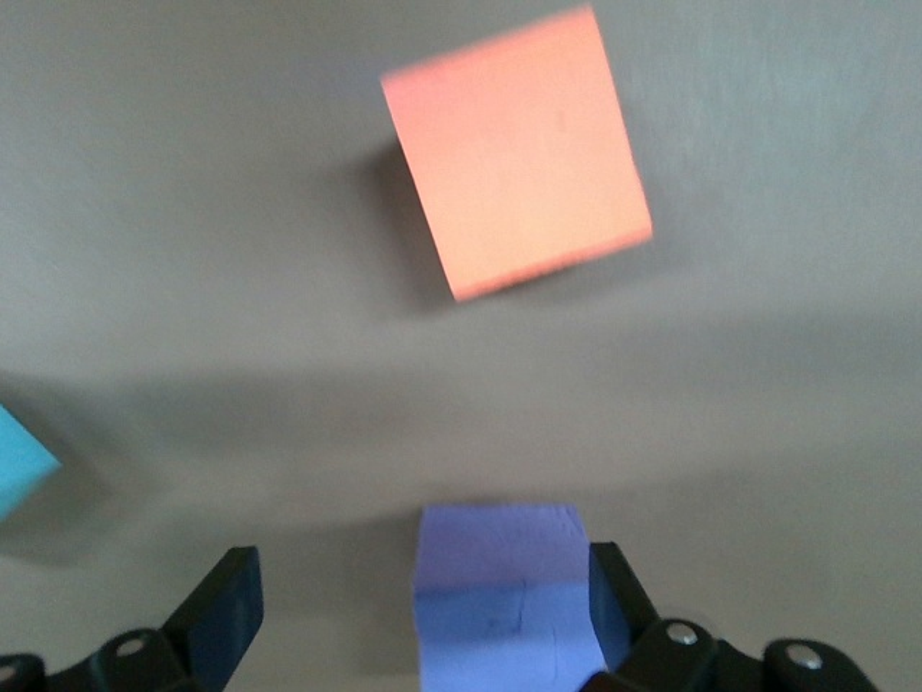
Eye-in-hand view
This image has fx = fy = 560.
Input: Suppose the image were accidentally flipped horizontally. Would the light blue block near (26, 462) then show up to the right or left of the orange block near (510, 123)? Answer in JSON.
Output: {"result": "right"}
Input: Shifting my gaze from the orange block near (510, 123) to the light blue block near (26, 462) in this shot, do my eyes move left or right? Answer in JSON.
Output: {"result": "left"}
